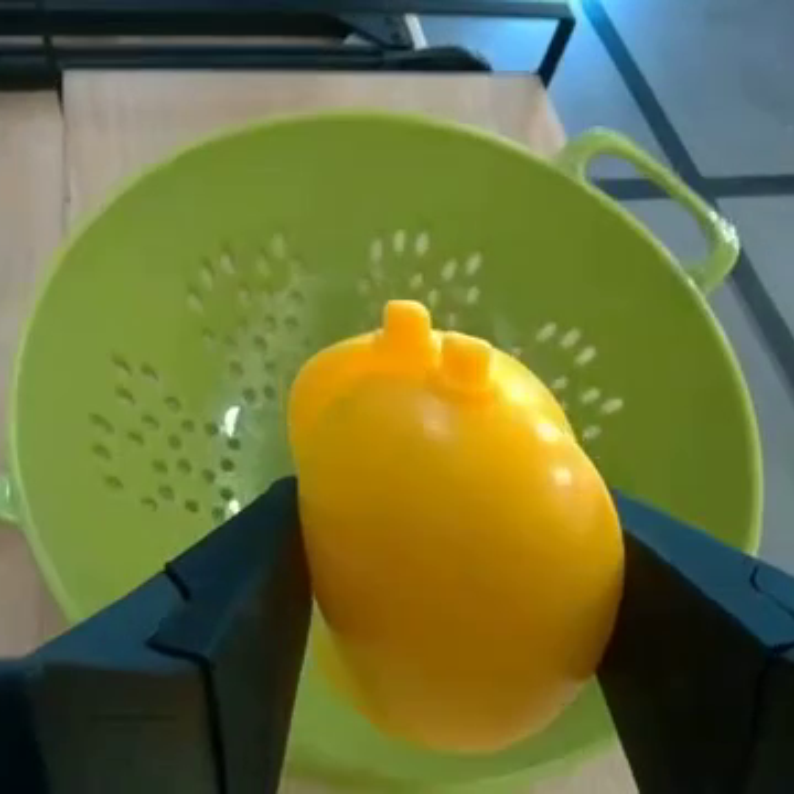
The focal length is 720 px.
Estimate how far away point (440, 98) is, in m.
0.49
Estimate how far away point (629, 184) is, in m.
1.83
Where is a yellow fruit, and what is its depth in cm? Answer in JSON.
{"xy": [453, 530], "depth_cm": 8.0}
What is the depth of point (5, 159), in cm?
42.4
